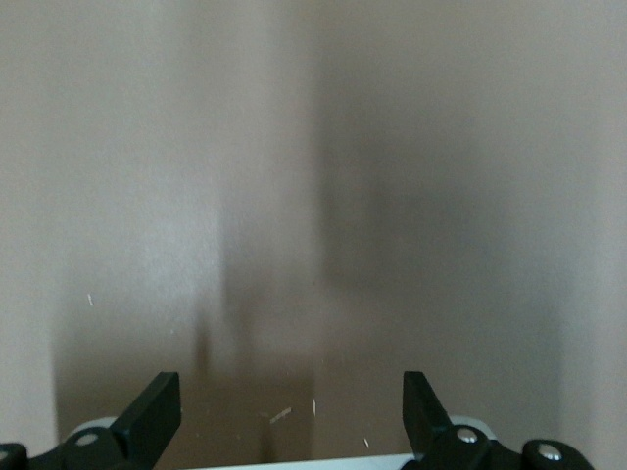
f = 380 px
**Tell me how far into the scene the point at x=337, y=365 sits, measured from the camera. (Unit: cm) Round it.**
27 centimetres or so.

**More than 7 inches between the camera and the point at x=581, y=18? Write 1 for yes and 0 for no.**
1

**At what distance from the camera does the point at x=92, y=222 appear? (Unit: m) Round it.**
The depth is 0.25 metres.

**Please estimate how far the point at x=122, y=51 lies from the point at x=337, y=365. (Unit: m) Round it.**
Somewhere around 0.25 metres.

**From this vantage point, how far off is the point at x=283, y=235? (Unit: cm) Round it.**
26 centimetres from the camera.

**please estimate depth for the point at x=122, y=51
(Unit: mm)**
About 242 millimetres from the camera.

